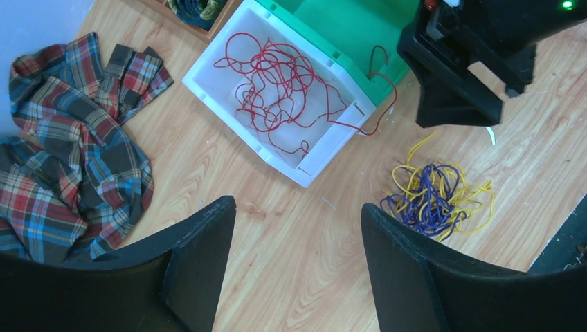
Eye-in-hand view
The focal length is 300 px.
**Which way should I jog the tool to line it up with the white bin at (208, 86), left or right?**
Left

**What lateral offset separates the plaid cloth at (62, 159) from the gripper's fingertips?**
Left: 34 cm

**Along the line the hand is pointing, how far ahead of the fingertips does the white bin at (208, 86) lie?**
21 cm

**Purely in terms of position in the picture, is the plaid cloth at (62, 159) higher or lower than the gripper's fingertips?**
Higher

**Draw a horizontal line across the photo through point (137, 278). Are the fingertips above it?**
Yes

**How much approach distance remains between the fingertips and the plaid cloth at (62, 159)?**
20 cm

